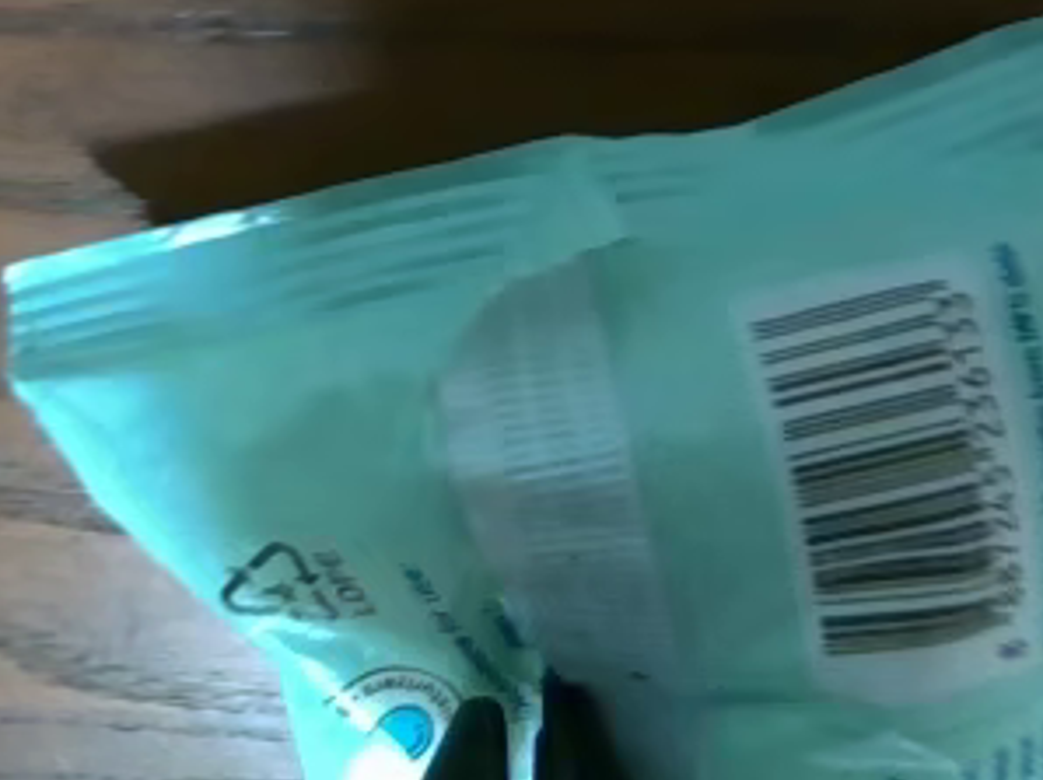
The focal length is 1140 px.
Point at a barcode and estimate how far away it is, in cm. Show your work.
Position in the image: (873, 362)
Edges: (789, 488), (1005, 441)
Span in pixels = √((1005 - 789)² + (488 - 441)²) = 221 px
Actual span ≈ 1.7 cm
Distance = focal length · actual span / span in pixels = 1140 · 1.7 / 221 = 8.8 cm
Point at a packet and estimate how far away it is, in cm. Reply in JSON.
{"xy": [638, 414], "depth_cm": 8.9}
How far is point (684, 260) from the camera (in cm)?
8.6
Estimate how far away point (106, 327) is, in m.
0.088
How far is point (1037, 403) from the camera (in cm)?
8.7
